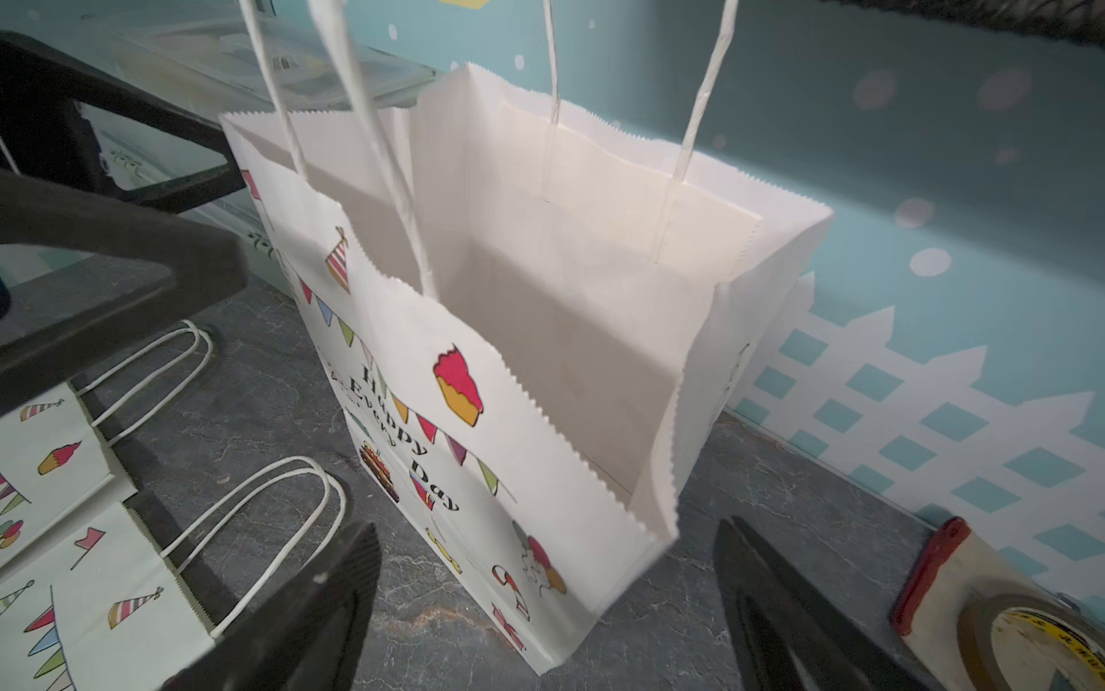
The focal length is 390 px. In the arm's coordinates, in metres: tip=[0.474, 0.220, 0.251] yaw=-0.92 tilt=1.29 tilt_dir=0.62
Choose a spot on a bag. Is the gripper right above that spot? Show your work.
Bag: at (612, 236)
Spot straight below the gripper: below the image
Gap right in the image ≈ 0.036 m
Gap up in the image ≈ 0.153 m
Image right, in the arm's axes = (cos(yaw), sin(yaw)) = (cos(-0.92), sin(-0.92)) = (0.606, -0.796)
Image up, in the arm's axes = (-sin(yaw), cos(yaw)) = (0.796, 0.606)
Move = gap right * image right + gap up * image up = 0.036 * (0.606, -0.796) + 0.153 * (0.796, 0.606) = (0.144, 0.064) m
Target = tip + move = (0.474, 0.220) + (0.144, 0.064) = (0.618, 0.284) m
Length of the move = sqrt(0.144^2 + 0.064^2) = 0.158 m
Lined up (within 0.02 m)? 0.158 >= 0.02, so no
